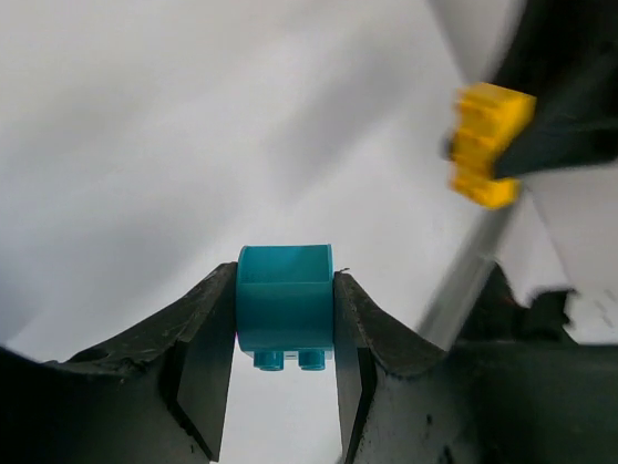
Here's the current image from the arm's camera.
Identify the one closer to the camera: the point at (x=466, y=20) or the point at (x=401, y=359).
the point at (x=401, y=359)
Determine whether the point at (x=548, y=178) is positioned at a distance of less than 73 in from the camera.
yes
is the point at (x=465, y=164) nearer to camera compared to the point at (x=174, y=74)
yes
Report the depth difference of the point at (x=73, y=278) with respect to the point at (x=284, y=313). No need to be exact.
approx. 7 in
Based on this photo, what's the distance between the point at (x=73, y=278) and the point at (x=401, y=359)? No need to be exact.
approx. 12 in
how far the point at (x=466, y=20) from the point at (x=548, y=178)
No need to be exact.
approx. 12 in
Estimate the distance that separates the point at (x=465, y=164) and the point at (x=174, y=74). No need to be exact.
approx. 11 in
